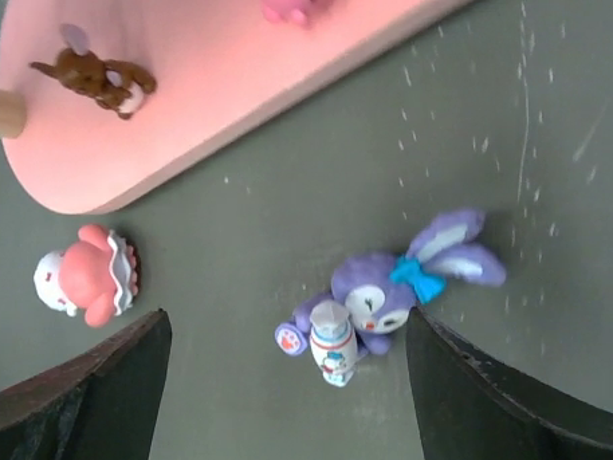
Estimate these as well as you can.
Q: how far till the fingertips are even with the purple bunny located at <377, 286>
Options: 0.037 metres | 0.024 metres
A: 0.037 metres
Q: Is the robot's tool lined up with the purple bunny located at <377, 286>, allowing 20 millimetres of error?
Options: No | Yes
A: No
